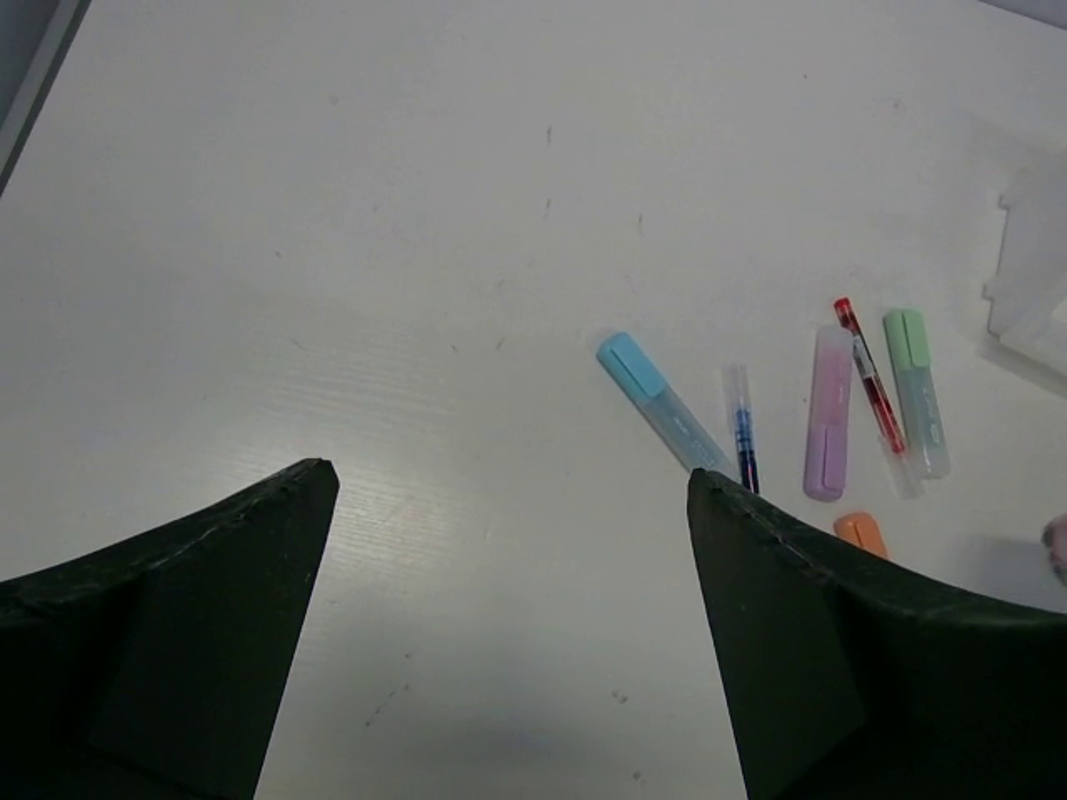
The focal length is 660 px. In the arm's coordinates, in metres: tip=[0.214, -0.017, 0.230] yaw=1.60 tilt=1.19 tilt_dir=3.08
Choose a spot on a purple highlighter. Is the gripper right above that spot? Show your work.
Purple highlighter: pixel (827, 425)
Spot straight below the gripper: (434, 554)
Gap right in the image ~ 0.243 m
Gap up in the image ~ 0.083 m
Image right, in the arm's axes = (cos(yaw), sin(yaw)) = (cos(1.60), sin(1.60)) = (-0.029, 1.000)
Image up, in the arm's axes = (-sin(yaw), cos(yaw)) = (-1.000, -0.029)
Move = gap right * image right + gap up * image up = 0.243 * (-0.029, 1.000) + 0.083 * (-1.000, -0.029) = (-0.090, 0.241) m
New position = tip + move = (0.214, -0.017) + (-0.090, 0.241) = (0.124, 0.224) m
Distance to move = sqrt((-0.090)**2 + 0.241**2) = 0.257 m
Lined up (within 0.02 m)? 0.257 >= 0.02, so no
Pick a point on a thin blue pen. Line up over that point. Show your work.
Thin blue pen: pixel (736, 375)
Spot straight below the gripper: (434, 554)
Gap right in the image ~ 0.186 m
Gap up in the image ~ 0.116 m
Image right, in the arm's axes = (cos(yaw), sin(yaw)) = (cos(1.60), sin(1.60)) = (-0.029, 1.000)
Image up, in the arm's axes = (-sin(yaw), cos(yaw)) = (-1.000, -0.029)
Move = gap right * image right + gap up * image up = 0.186 * (-0.029, 1.000) + 0.116 * (-1.000, -0.029) = (-0.121, 0.183) m
New position = tip + move = (0.214, -0.017) + (-0.121, 0.183) = (0.093, 0.166) m
Distance to move = sqrt((-0.121)**2 + 0.183**2) = 0.219 m
Lined up before moving (within 0.02 m)? 0.219 >= 0.02, so no
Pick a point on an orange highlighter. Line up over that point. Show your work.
Orange highlighter: pixel (857, 529)
Spot straight below the gripper: (434, 554)
Gap right in the image ~ 0.254 m
Gap up in the image ~ 0.019 m
Image right, in the arm's axes = (cos(yaw), sin(yaw)) = (cos(1.60), sin(1.60)) = (-0.029, 1.000)
Image up, in the arm's axes = (-sin(yaw), cos(yaw)) = (-1.000, -0.029)
Move = gap right * image right + gap up * image up = 0.254 * (-0.029, 1.000) + 0.019 * (-1.000, -0.029) = (-0.026, 0.253) m
New position = tip + move = (0.214, -0.017) + (-0.026, 0.253) = (0.188, 0.236) m
Distance to move = sqrt((-0.026)**2 + 0.253**2) = 0.254 m
Lined up before moving (within 0.02 m)? 0.254 >= 0.02, so no
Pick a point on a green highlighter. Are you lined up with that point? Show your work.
Green highlighter: pixel (906, 332)
Spot straight below the gripper: (434, 554)
Gap right in the image ~ 0.311 m
Gap up in the image ~ 0.152 m
Image right, in the arm's axes = (cos(yaw), sin(yaw)) = (cos(1.60), sin(1.60)) = (-0.029, 1.000)
Image up, in the arm's axes = (-sin(yaw), cos(yaw)) = (-1.000, -0.029)
Move = gap right * image right + gap up * image up = 0.311 * (-0.029, 1.000) + 0.152 * (-1.000, -0.029) = (-0.161, 0.307) m
New position = tip + move = (0.214, -0.017) + (-0.161, 0.307) = (0.053, 0.290) m
Distance to move = sqrt((-0.161)**2 + 0.307**2) = 0.347 m
Lined up (within 0.02 m)? 0.347 >= 0.02, so no
